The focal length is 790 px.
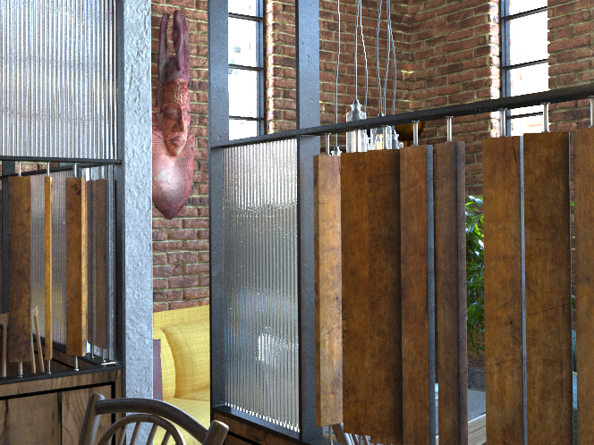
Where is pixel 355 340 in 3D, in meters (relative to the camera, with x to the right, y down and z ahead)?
(0.10, 0.21, 1.41)

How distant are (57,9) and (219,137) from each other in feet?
2.39

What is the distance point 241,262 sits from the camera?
1.73 m

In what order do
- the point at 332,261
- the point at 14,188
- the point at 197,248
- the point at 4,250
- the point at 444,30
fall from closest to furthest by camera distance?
the point at 332,261, the point at 14,188, the point at 4,250, the point at 197,248, the point at 444,30

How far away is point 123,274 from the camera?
7.39ft

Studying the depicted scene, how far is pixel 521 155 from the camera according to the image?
114 centimetres

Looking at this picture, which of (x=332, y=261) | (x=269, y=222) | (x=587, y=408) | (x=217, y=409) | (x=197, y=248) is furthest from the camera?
(x=197, y=248)

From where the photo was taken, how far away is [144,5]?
2.57 metres

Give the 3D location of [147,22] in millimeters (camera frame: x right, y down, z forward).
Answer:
(-500, -665, 2578)

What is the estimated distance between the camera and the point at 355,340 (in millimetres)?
1412

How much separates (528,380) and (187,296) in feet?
11.2

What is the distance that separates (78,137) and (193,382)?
205 cm

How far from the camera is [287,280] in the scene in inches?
62.9

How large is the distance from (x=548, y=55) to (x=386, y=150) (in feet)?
11.8

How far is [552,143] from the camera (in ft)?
3.60

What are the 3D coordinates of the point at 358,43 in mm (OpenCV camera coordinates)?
(398, -1179, 5181)

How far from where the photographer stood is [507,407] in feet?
3.80

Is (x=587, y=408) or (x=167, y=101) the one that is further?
(x=167, y=101)

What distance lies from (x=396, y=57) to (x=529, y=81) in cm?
94

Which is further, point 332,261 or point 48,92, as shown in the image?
point 48,92

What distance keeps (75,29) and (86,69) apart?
0.11 metres

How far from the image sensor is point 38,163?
352 centimetres
